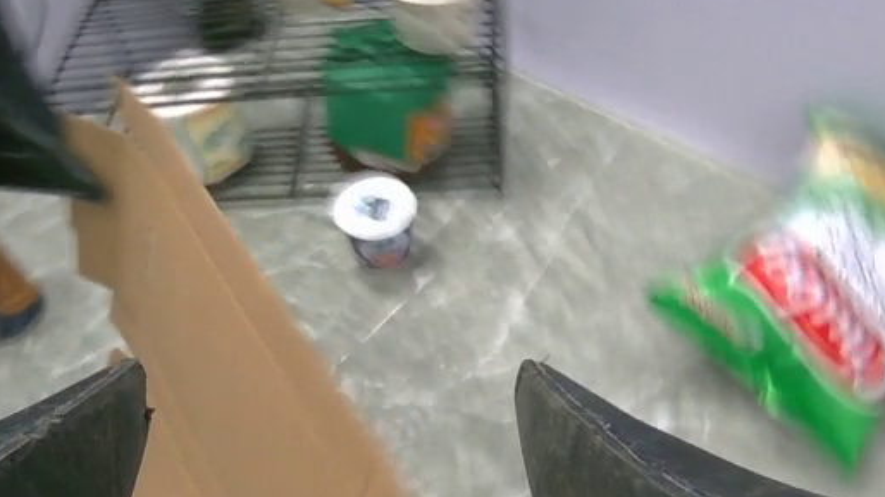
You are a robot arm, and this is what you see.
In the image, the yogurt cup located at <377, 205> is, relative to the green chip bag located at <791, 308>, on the left.
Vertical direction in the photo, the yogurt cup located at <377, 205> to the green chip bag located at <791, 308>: down.
